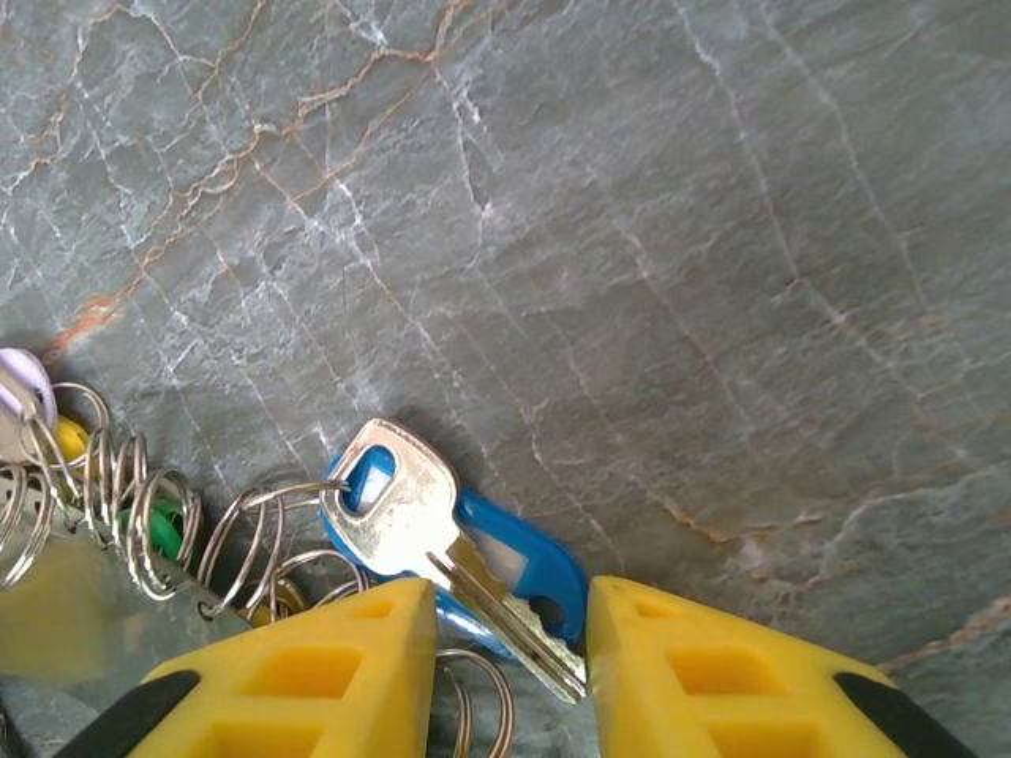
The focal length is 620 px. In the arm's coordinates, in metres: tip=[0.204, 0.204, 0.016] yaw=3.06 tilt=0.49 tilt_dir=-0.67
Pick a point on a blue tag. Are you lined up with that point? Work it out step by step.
Blue tag: pixel (514, 569)
Spot straight below the gripper: (515, 604)
Offset right in the image ≈ 0.000 m
Offset up in the image ≈ 0.005 m
Image right, in the arm's axes = (cos(yaw), sin(yaw)) = (cos(3.06), sin(3.06)) = (-0.997, 0.082)
Image up, in the arm's axes = (-sin(yaw), cos(yaw)) = (-0.082, -0.997)
Move = offset right × image right + offset up × image up = 0.000 × (-0.997, 0.082) + 0.005 × (-0.082, -0.997) = (0.000, -0.005) m
Goal = tip + move = (0.204, 0.204) + (0.000, -0.005) = (0.204, 0.199) m
Length of the move = √(0.000² + (-0.005)²) = 0.005 m
Lined up (within 0.02 m)? 0.005 < 0.02, so yes
